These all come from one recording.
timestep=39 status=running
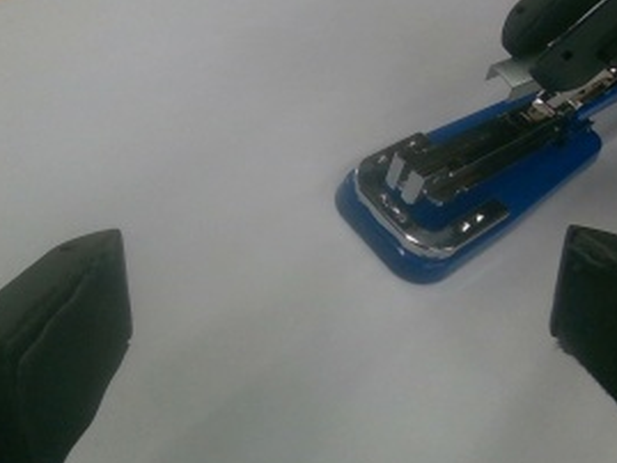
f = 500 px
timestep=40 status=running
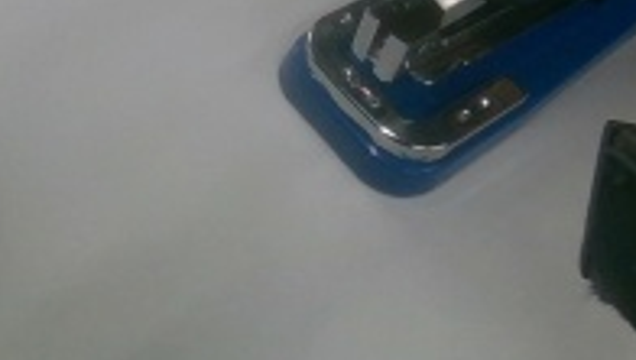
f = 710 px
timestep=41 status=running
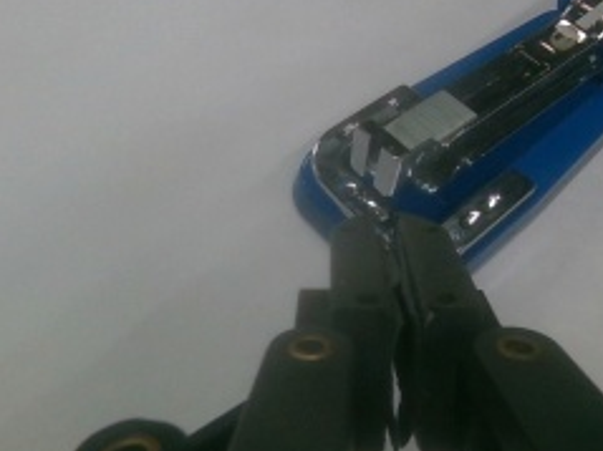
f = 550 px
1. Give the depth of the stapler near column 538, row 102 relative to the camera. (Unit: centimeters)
15.8
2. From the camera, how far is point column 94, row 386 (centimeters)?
13.8
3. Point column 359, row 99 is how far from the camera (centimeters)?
19.2
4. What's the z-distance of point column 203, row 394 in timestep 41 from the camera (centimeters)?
13.7
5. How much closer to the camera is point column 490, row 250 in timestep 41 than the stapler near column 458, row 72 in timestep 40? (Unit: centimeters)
4.3
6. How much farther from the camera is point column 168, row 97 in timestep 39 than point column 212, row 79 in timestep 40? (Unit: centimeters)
3.3
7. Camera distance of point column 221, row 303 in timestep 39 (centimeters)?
18.0
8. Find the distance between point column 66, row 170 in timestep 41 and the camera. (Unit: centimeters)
17.4
